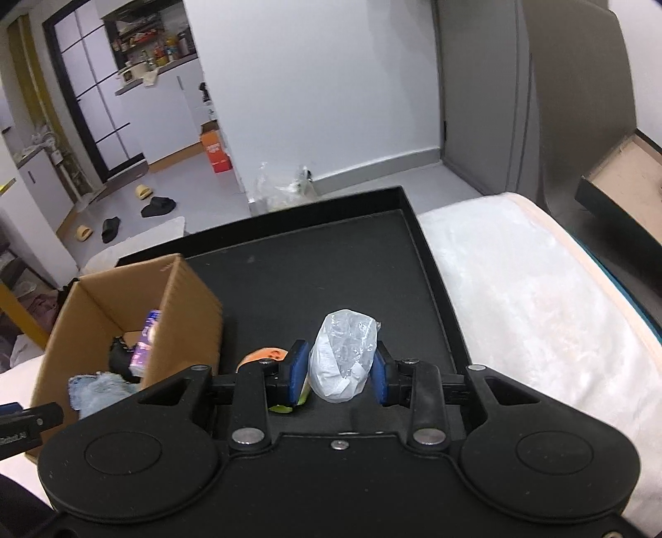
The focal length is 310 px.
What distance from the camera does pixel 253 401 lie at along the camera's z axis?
0.234ft

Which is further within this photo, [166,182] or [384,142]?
[166,182]

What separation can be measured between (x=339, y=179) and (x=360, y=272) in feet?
3.337

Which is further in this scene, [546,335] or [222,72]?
[222,72]

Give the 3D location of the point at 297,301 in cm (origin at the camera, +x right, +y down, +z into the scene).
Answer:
(-4.0, 2.6, 28.9)

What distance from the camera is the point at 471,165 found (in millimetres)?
1126

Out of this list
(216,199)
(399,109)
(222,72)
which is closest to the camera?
(222,72)

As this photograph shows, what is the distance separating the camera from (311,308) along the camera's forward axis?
0.922 feet

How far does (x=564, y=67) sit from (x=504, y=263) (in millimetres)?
328

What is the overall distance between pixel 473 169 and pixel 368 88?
0.528 m

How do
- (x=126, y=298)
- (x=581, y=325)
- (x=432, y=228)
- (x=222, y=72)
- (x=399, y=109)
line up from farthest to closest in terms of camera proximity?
(x=399, y=109), (x=222, y=72), (x=432, y=228), (x=126, y=298), (x=581, y=325)

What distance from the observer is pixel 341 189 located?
125.9cm

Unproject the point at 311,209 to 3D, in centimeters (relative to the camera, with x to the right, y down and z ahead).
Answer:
(-3.2, -7.2, 33.7)

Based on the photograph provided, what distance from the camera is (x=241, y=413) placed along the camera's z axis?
2.56 inches

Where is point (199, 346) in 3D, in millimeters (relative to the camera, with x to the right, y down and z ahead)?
(-112, 58, 224)

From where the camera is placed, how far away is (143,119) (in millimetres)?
1673

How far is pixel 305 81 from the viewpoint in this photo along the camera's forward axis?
0.941 meters

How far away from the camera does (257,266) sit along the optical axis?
330mm

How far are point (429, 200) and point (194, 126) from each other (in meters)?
1.755

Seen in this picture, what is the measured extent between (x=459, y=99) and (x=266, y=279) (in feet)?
3.678

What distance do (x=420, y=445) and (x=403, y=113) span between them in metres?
1.304

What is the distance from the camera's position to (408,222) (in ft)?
1.058
